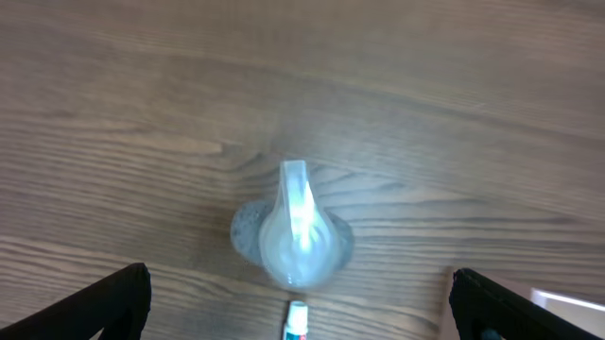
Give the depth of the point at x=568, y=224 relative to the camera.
32.1 cm
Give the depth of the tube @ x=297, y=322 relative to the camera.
26.7 cm
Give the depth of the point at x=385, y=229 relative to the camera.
30.5 cm
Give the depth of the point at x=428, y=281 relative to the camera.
30.1 cm
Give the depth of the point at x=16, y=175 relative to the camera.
28.3 cm
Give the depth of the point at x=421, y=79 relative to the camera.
33.1 cm
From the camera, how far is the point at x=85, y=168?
28.9 cm
